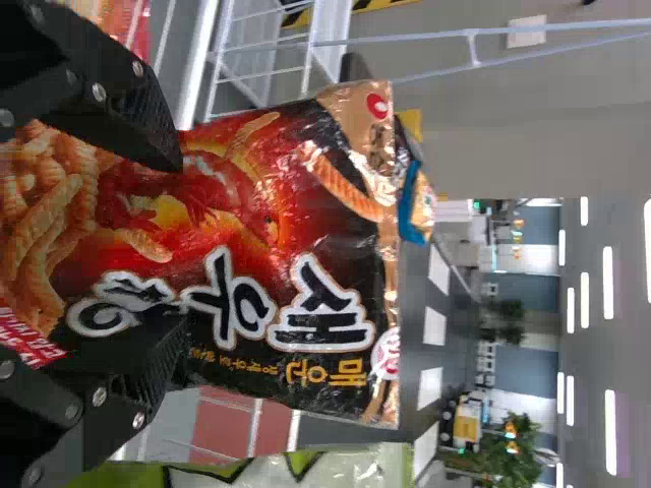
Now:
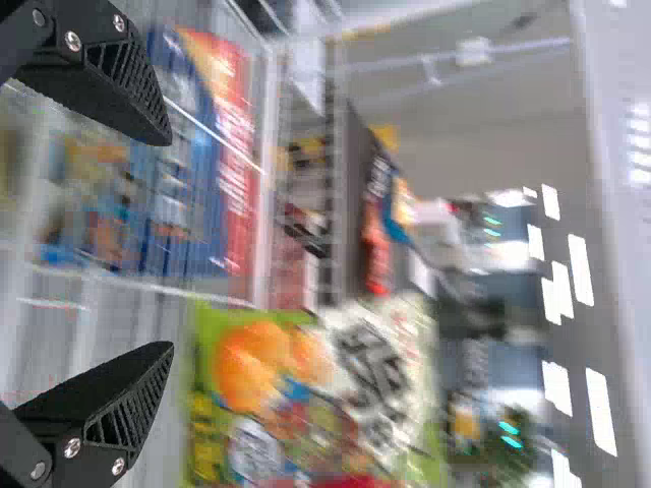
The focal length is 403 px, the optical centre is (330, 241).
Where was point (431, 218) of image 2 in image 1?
[456, 217]
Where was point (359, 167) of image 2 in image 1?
hidden
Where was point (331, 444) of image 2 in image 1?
out of view
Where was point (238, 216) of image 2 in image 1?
hidden
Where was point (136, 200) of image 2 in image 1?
out of view
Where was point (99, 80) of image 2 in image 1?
on the gripper
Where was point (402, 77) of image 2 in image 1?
[435, 54]
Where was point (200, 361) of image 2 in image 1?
out of view
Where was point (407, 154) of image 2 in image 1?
[433, 144]
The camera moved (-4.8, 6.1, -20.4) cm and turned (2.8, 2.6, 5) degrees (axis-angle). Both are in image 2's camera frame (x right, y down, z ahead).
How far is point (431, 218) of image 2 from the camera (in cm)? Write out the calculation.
Same point in image 1: (456, 217)
Lens distortion: small
Without the rotation = (456, 217) rotated by (-2.8, -2.6, -5) degrees = (434, 227)
Disparity in y = 227 - 218 = 9 px, too small to triangulate
Depth ≈ 264.8 cm
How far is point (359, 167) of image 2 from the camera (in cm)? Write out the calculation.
Same point in image 1: hidden, so can't triangulate
Depth ≈ 147.7 cm
